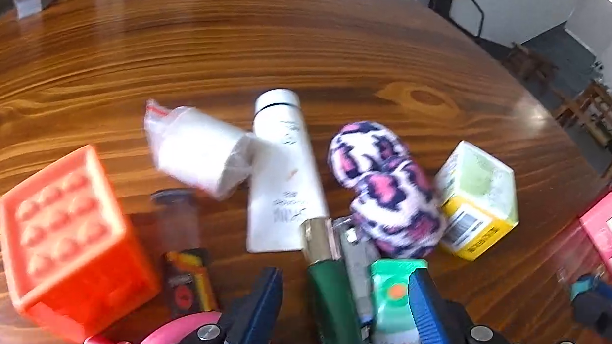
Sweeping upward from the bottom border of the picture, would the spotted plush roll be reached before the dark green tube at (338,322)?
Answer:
no
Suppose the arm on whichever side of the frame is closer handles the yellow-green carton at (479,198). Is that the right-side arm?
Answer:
yes
